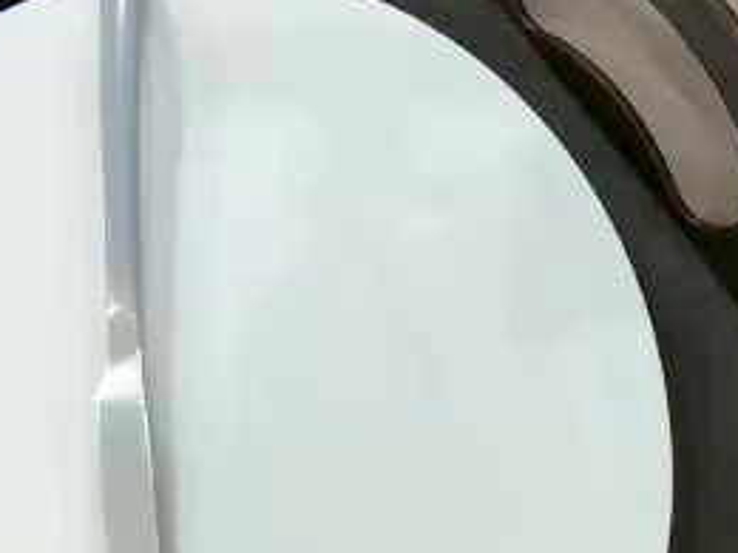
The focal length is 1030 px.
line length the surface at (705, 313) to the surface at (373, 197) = 82 millimetres
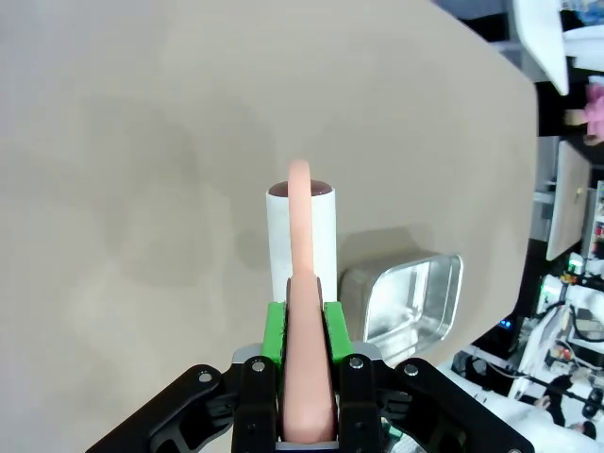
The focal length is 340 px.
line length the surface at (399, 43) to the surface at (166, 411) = 428 millimetres
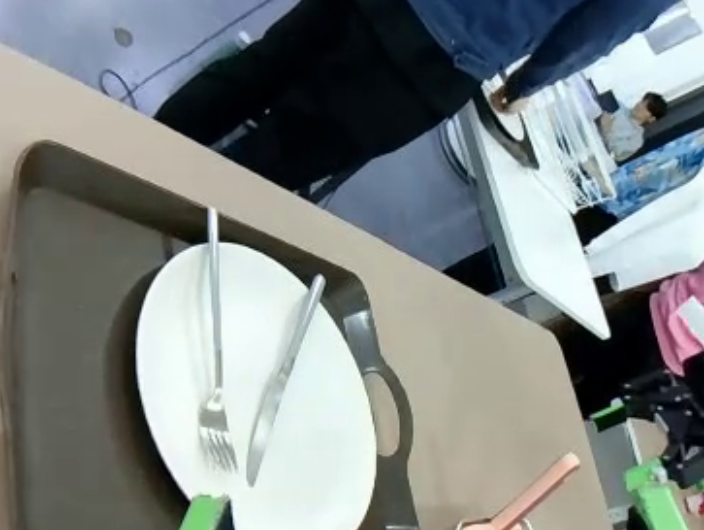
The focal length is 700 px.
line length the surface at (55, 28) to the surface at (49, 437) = 1639 millimetres
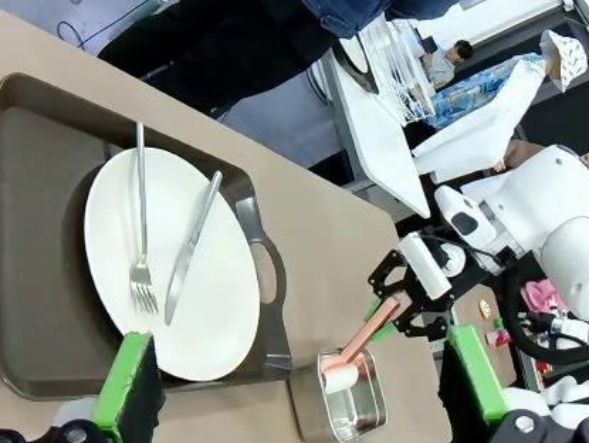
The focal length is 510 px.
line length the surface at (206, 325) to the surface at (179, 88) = 825 millimetres
